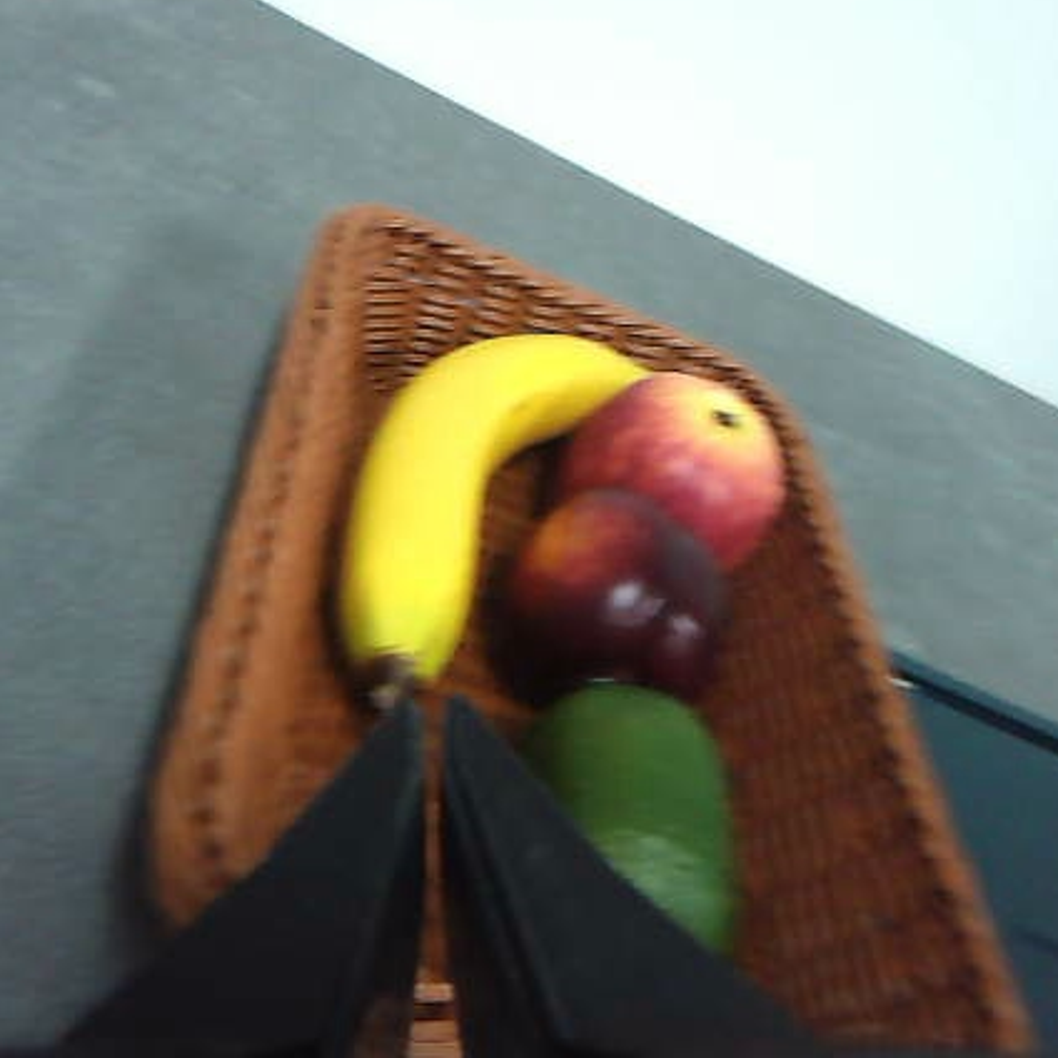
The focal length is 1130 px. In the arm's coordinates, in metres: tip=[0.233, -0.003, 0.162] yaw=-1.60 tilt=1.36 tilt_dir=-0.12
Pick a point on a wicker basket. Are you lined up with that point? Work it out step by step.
Wicker basket: pixel (243, 660)
Going straight down, the gripper lands: below the picture
Error right in the picture ≈ -0.008 m
Error up in the picture ≈ 0.081 m
Picture right, in the arm's axes = (cos(yaw), sin(yaw)) = (cos(-1.60), sin(-1.60)) = (-0.029, -1.000)
Picture up, in the arm's axes = (-sin(yaw), cos(yaw)) = (1.000, -0.029)
Move = error right × picture right + error up × picture up = -0.008 × (-0.029, -1.000) + 0.081 × (1.000, -0.029) = (0.081, 0.006) m
Goal = tip + move = (0.233, -0.003) + (0.081, 0.006) = (0.314, 0.003) m
Distance to move = √(0.081² + 0.006²) = 0.081 m
Lined up (within 0.02 m)? 0.081 ≥ 0.02, so no
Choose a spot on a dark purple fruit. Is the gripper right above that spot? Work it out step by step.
Dark purple fruit: pixel (620, 590)
Going straight down, the gripper lands: below the picture
Error right in the picture ≈ 0.087 m
Error up in the picture ≈ 0.146 m
Picture right, in the arm's axes = (cos(yaw), sin(yaw)) = (cos(-1.60), sin(-1.60)) = (-0.029, -1.000)
Picture up, in the arm's axes = (-sin(yaw), cos(yaw)) = (1.000, -0.029)
Move = error right × picture right + error up × picture up = 0.087 × (-0.029, -1.000) + 0.146 × (1.000, -0.029) = (0.143, -0.091) m
Goal = tip + move = (0.233, -0.003) + (0.143, -0.091) = (0.376, -0.094) m
Distance to move = √(0.143² + (-0.091)²) = 0.169 m
Lined up (within 0.02 m)? 0.169 ≥ 0.02, so no
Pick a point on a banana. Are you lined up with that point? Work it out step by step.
Banana: pixel (452, 472)
Going straight down, the gripper lands: below the picture
Error right in the picture ≈ 0.040 m
Error up in the picture ≈ 0.178 m
Picture right, in the arm's axes = (cos(yaw), sin(yaw)) = (cos(-1.60), sin(-1.60)) = (-0.029, -1.000)
Picture up, in the arm's axes = (-sin(yaw), cos(yaw)) = (1.000, -0.029)
Move = error right × picture right + error up × picture up = 0.040 × (-0.029, -1.000) + 0.178 × (1.000, -0.029) = (0.177, -0.045) m
Goal = tip + move = (0.233, -0.003) + (0.177, -0.045) = (0.410, -0.048) m
Distance to move = √(0.177² + (-0.045)²) = 0.183 m
Lined up (within 0.02 m)? 0.183 ≥ 0.02, so no
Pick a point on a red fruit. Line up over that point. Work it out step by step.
Red fruit: pixel (677, 462)
Going straight down, the gripper lands: below the picture
Error right in the picture ≈ 0.107 m
Error up in the picture ≈ 0.201 m
Picture right, in the arm's axes = (cos(yaw), sin(yaw)) = (cos(-1.60), sin(-1.60)) = (-0.029, -1.000)
Picture up, in the arm's axes = (-sin(yaw), cos(yaw)) = (1.000, -0.029)
Move = error right × picture right + error up × picture up = 0.107 × (-0.029, -1.000) + 0.201 × (1.000, -0.029) = (0.198, -0.113) m
Goal = tip + move = (0.233, -0.003) + (0.198, -0.113) = (0.431, -0.116) m
Distance to move = √(0.198² + (-0.113)²) = 0.228 m
Already lined up (within 0.02 m)? 0.228 ≥ 0.02, so no
